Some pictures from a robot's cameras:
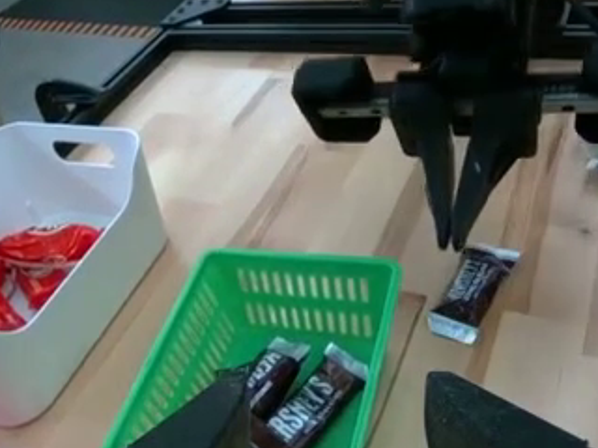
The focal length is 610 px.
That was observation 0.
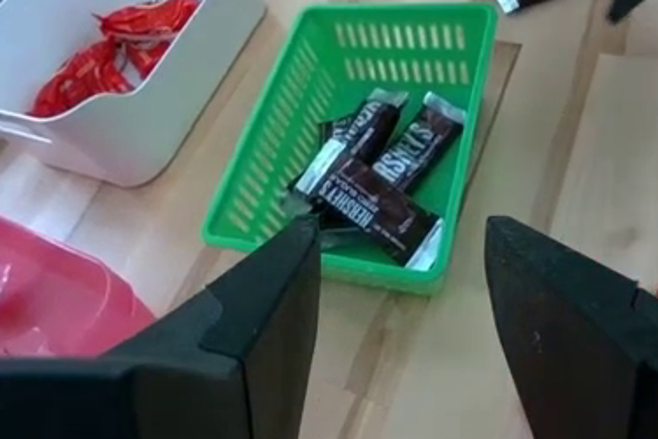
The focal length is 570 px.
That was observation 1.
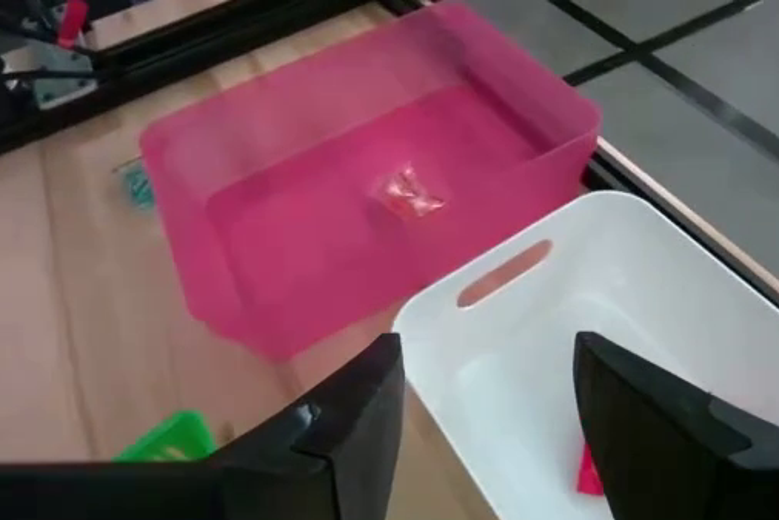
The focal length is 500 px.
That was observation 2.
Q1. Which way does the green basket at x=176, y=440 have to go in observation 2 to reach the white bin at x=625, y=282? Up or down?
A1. up

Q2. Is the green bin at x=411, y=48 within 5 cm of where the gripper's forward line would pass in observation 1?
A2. yes

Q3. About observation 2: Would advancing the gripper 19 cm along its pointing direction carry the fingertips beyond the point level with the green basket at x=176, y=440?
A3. yes

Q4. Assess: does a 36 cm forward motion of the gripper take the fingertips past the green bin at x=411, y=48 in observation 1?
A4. yes

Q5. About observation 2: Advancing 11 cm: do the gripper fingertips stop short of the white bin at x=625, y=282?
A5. yes

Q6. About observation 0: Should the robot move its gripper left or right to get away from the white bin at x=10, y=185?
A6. right

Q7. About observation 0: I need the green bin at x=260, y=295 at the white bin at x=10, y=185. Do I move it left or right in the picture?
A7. left

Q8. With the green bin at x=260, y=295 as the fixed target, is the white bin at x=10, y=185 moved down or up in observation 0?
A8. down

